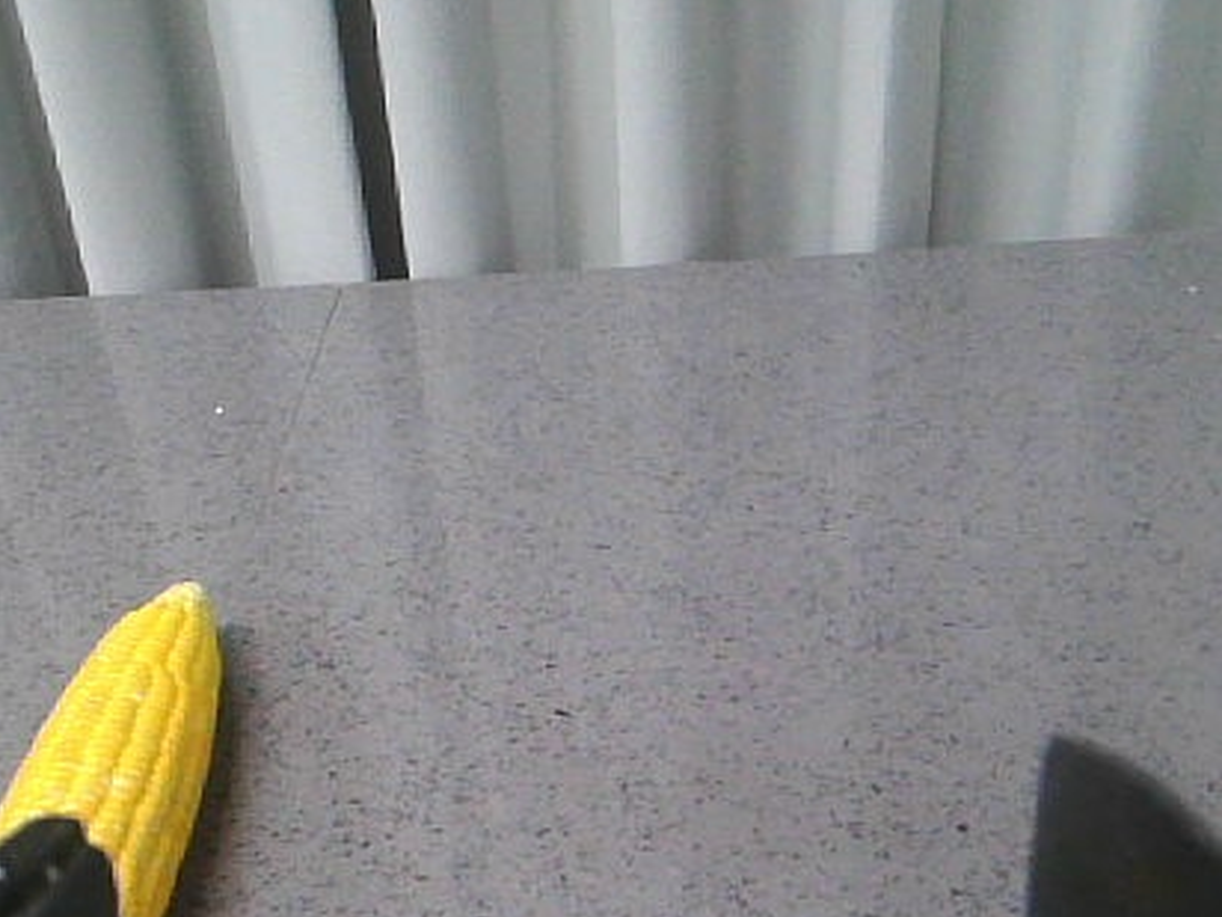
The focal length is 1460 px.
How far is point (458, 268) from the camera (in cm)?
78.9
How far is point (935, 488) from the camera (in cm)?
56.7
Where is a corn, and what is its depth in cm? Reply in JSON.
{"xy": [120, 758], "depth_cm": 39.2}
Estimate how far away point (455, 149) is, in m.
0.756
